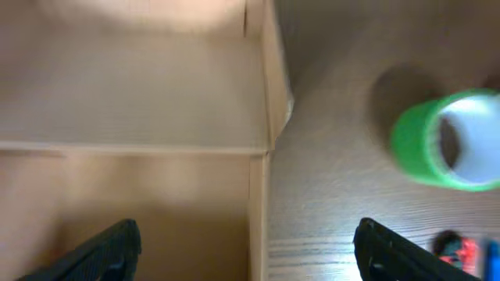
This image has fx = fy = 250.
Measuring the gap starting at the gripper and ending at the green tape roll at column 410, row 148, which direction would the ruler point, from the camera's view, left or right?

Right

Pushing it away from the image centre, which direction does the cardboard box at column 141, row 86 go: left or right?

Left

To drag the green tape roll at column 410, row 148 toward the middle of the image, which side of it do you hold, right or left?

Left

